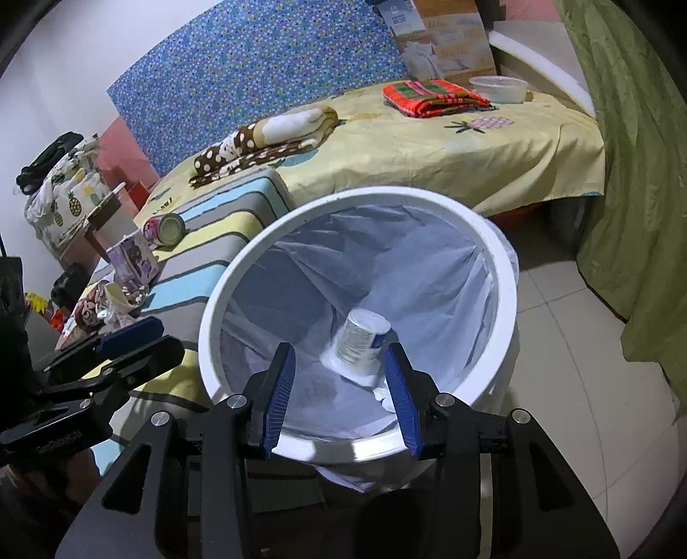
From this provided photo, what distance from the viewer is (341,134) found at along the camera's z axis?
65.9 cm

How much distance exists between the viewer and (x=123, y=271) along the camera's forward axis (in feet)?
0.871

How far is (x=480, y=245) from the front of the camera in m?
0.172

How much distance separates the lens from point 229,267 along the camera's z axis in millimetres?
241

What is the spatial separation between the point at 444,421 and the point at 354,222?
23.2 cm

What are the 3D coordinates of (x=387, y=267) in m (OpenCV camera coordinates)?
(0.057, -0.020, 0.289)

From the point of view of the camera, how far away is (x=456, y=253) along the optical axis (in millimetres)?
203

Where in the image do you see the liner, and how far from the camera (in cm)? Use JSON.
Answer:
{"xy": [430, 258], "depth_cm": 23.5}

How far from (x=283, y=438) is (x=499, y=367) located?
11.6 cm

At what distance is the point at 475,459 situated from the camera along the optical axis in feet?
0.163

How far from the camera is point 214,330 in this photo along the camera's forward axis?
7.80 inches

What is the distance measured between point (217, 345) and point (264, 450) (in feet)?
0.484

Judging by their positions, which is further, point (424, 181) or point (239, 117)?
point (239, 117)

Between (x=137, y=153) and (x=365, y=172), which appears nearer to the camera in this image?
(x=365, y=172)

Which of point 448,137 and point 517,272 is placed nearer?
point 517,272

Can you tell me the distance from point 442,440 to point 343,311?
0.914 feet

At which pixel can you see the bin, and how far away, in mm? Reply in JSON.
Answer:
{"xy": [507, 275], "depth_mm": 138}

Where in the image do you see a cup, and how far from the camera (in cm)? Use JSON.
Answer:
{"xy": [363, 342], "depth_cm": 25.7}

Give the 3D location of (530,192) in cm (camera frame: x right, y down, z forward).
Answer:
(44.6, -21.3, 45.9)

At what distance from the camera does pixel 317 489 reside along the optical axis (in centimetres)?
32.5
